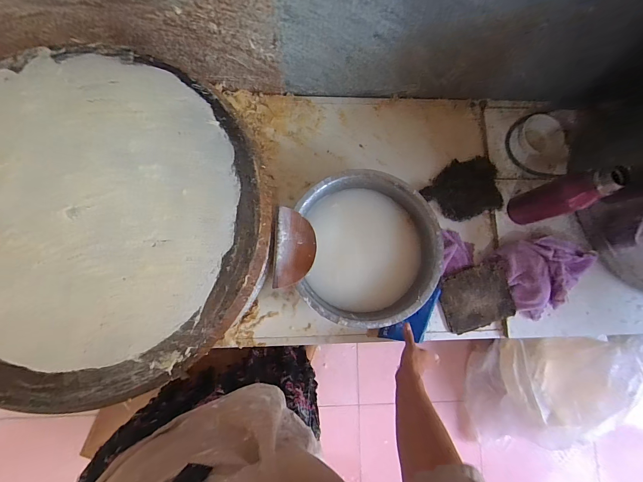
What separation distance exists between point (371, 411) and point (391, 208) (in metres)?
0.889

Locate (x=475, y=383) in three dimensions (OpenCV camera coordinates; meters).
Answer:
(0.580, 0.538, 1.171)

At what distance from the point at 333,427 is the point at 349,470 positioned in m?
0.153

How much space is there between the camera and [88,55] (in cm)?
49.5

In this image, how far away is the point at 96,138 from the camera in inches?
18.29

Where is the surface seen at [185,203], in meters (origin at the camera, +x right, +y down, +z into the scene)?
(-0.204, -0.056, 0.465)

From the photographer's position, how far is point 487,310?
738 mm

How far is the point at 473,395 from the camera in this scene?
1.180 m

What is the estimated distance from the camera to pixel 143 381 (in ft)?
1.413

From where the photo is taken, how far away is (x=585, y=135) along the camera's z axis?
81.0cm

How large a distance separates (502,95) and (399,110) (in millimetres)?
339

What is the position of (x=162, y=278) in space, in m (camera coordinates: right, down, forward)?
(-0.229, 0.054, 0.448)

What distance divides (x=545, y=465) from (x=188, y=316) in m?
1.392

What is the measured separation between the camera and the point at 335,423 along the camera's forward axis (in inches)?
48.67

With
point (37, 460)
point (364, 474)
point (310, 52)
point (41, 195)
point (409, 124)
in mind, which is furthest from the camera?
point (37, 460)

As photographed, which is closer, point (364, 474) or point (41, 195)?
point (41, 195)

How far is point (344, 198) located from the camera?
2.343ft

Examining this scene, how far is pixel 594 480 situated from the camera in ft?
3.841

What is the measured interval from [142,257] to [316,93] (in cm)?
60.6

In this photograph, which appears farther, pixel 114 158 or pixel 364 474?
pixel 364 474

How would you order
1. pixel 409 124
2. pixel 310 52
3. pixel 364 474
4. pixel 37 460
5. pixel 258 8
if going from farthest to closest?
pixel 37 460, pixel 364 474, pixel 409 124, pixel 310 52, pixel 258 8

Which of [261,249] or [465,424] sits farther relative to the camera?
[465,424]

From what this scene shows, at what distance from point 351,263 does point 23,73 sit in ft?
2.119
